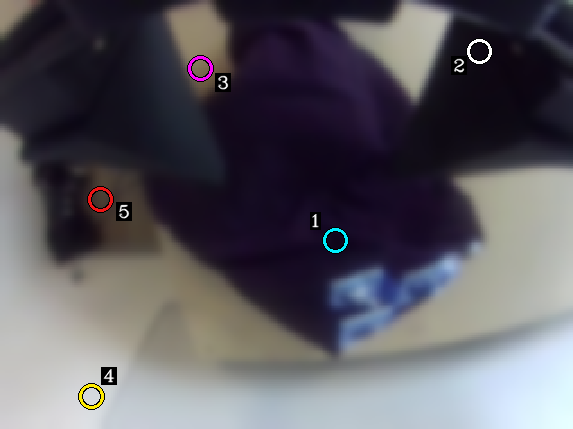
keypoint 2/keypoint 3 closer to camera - keypoint 2
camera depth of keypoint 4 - 39.7 cm
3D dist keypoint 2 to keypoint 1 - 20.2 cm
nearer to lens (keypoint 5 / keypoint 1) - keypoint 1
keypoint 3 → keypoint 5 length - 127.6 cm
